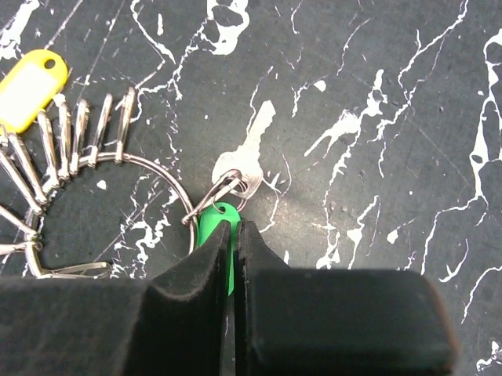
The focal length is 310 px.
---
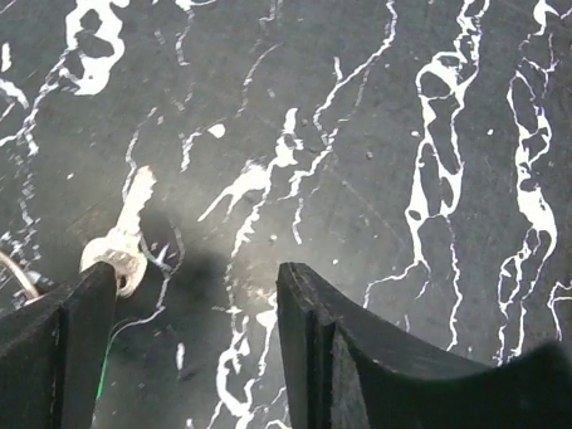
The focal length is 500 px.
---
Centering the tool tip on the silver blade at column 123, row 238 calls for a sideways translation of 0.031m to the left.
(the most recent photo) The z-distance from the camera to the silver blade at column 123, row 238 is 0.201m.
